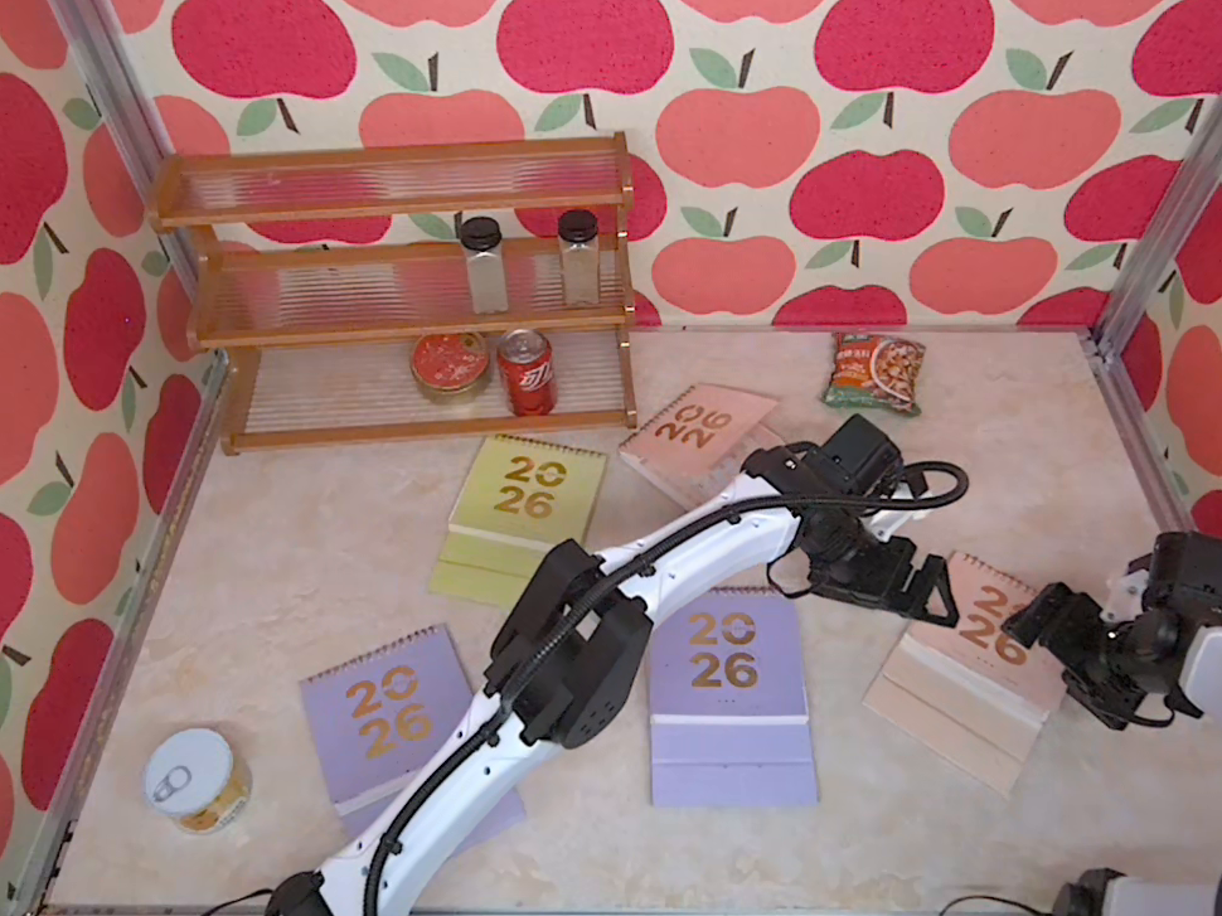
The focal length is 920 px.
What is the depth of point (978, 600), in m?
0.963
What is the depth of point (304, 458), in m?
1.101
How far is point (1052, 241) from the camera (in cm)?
116.4
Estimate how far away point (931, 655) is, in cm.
92.3
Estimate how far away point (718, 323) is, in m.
1.264
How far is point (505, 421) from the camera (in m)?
1.122
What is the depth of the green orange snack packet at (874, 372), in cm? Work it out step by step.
Edge pixels: (827, 365), (920, 378)
Actual size ~ 11.4 cm
Apparent size = sqrt((920 - 827)**2 + (378 - 365)**2) = 94 px
Distance = focal length * actual size / apparent size = 920 * 11.4 / 94 = 111.6 cm
